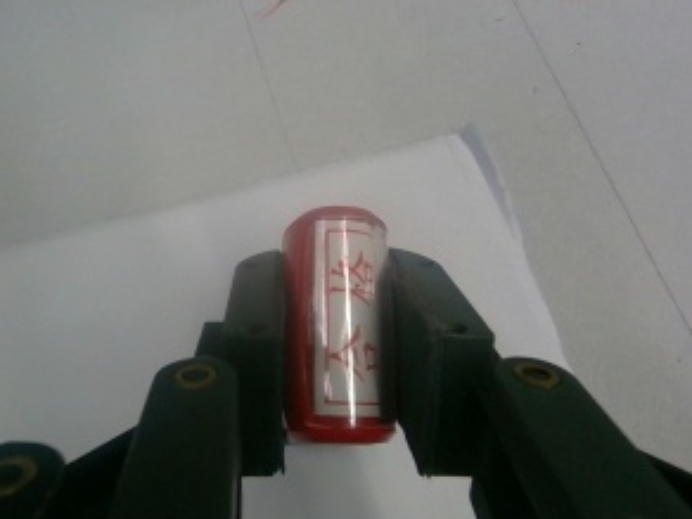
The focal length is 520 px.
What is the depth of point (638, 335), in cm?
14.1
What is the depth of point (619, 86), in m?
0.17
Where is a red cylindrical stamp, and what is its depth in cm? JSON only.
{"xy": [340, 411], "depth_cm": 8.5}
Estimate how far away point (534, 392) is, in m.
0.07
